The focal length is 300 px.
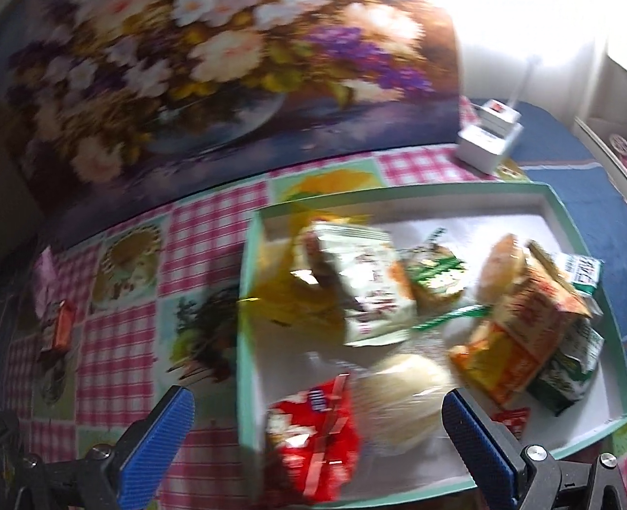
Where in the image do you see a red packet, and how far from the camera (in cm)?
(315, 440), 11.5 cm

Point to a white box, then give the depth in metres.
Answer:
(488, 145), 0.266 metres

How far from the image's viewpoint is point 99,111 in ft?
0.835

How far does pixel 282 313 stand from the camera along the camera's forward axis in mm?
198

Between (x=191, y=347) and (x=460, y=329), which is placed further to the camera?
(x=191, y=347)

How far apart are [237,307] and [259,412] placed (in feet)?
0.301

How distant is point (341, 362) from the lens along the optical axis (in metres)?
0.200

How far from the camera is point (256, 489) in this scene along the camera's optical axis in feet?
0.450

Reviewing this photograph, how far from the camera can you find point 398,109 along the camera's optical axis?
0.966ft

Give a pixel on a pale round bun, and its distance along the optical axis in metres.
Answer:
[408,396], 0.141 metres

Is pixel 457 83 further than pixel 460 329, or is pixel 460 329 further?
pixel 457 83

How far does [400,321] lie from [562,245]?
0.635 ft

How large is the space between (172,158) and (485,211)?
33.9 centimetres

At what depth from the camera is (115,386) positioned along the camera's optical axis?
0.221m

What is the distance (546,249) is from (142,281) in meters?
0.409

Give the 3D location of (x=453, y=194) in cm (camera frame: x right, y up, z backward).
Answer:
(12.6, 5.8, -24.7)

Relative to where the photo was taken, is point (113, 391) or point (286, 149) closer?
point (113, 391)

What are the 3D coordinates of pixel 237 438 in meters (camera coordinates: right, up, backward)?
(-0.056, -0.131, -0.182)

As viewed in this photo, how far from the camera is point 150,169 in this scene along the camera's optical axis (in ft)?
1.032

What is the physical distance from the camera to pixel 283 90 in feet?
0.909

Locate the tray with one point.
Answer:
(622, 362)
